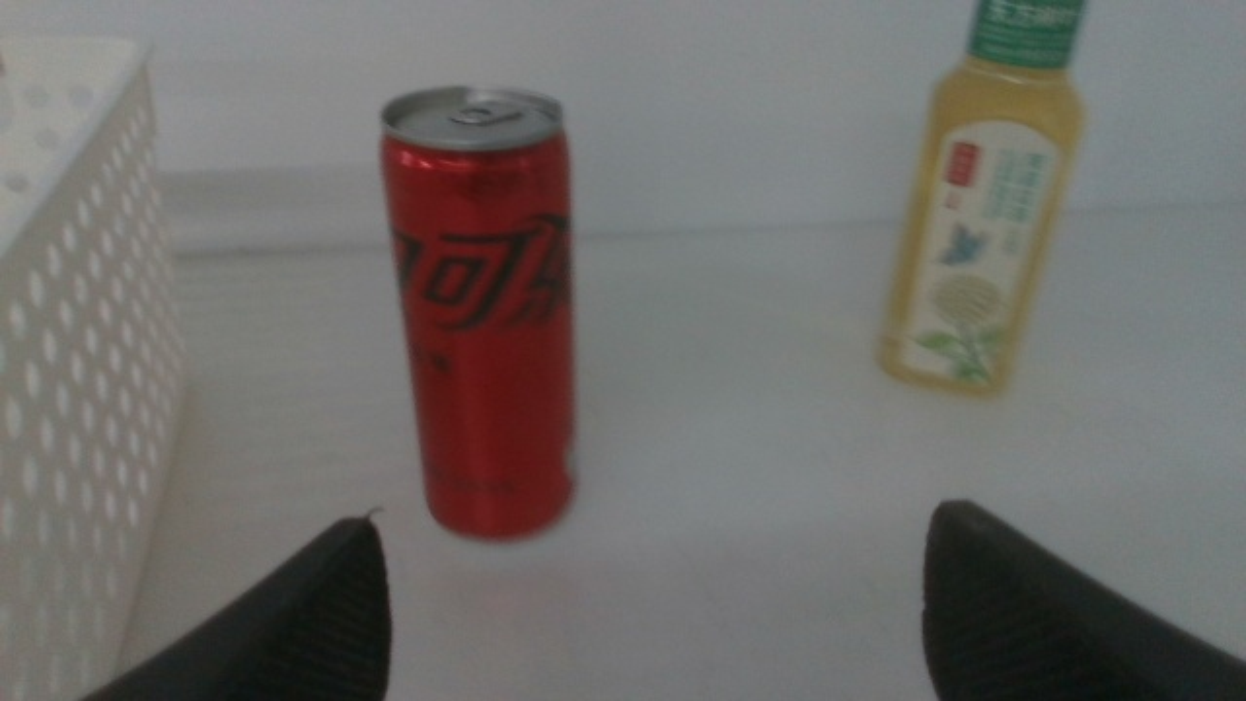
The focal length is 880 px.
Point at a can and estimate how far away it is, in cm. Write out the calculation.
Position in the image: (483, 312)
Endpoints: (404, 316), (572, 310)
Apparent span = √((572 - 404)² + (316 - 310)²) = 168 px
Physical span ≈ 5.1 cm
Depth = focal length × physical span / apparent span = 880 × 5.1 / 168 = 26.7 cm
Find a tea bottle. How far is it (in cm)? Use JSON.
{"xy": [984, 213], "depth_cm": 36.9}
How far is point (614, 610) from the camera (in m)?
0.296
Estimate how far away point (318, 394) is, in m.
0.391
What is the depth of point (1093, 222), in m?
0.595
